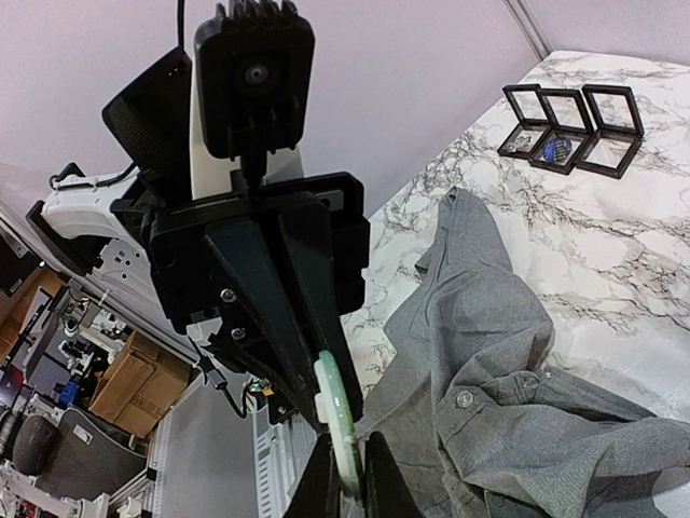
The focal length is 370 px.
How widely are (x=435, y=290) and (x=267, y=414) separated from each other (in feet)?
1.14

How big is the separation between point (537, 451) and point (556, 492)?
0.04 meters

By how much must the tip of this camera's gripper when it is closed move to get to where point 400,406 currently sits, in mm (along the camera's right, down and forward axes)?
(53, 95, 251)

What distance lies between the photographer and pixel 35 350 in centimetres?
62.9

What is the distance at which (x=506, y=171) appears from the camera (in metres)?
0.48

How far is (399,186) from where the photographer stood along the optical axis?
699mm

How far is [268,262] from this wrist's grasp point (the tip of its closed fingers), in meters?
0.07

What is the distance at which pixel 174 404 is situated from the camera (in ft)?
2.67

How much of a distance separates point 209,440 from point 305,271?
637 mm

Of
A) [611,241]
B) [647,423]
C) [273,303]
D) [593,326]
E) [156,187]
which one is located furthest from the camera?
[611,241]

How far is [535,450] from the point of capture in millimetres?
171

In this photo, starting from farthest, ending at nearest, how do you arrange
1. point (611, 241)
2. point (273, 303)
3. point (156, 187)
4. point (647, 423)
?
point (611, 241) > point (156, 187) > point (647, 423) > point (273, 303)

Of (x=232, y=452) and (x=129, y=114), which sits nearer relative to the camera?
(x=129, y=114)

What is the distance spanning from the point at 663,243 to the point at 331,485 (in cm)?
35.8

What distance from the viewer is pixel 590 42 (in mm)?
479

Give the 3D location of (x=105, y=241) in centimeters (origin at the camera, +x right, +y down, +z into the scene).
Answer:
(-31.5, -2.1, 40.9)

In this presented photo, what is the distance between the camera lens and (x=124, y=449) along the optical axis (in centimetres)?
122.2

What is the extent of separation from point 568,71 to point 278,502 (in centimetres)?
80.8

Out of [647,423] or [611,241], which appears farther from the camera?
[611,241]

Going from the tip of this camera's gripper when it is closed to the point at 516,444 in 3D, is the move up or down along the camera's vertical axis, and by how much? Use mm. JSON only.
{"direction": "down", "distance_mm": 63}

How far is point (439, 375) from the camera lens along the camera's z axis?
29.3 cm

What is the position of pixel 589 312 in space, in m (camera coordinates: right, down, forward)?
(0.220, 0.050, 0.282)

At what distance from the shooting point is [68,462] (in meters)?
1.09

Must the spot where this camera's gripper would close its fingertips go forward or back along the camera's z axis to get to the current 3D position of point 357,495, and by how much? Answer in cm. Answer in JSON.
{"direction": "back", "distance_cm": 1.9}

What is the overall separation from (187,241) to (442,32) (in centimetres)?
64.8

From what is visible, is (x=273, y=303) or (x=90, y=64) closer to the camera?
(x=273, y=303)

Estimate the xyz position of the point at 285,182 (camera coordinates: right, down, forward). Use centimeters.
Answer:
(-2.7, -3.3, 16.1)
